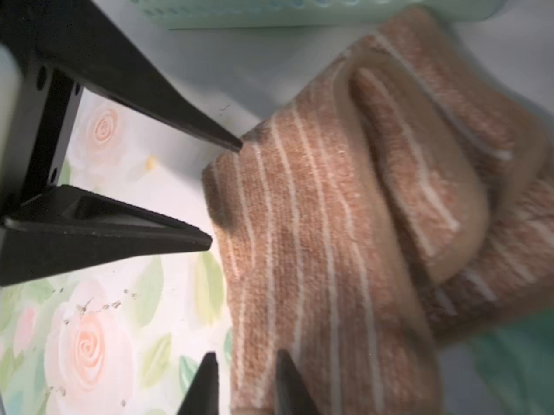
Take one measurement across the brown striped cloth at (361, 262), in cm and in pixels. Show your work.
Actual span ≈ 14.2 cm
Endpoints: (231, 366), (539, 123)
Span in the image = √((539 - 231)² + (366 - 123)²) = 392 px
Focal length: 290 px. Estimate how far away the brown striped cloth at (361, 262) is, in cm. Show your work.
Depth = focal length × actual span / span in the image = 290 × 14.2 / 392 = 10.5 cm
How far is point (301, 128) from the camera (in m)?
0.122
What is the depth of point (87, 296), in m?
0.237
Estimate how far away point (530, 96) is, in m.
0.116
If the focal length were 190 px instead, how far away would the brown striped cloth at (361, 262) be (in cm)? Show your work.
Depth = focal length × actual span / span in the image = 190 × 14.2 / 392 = 6.9 cm
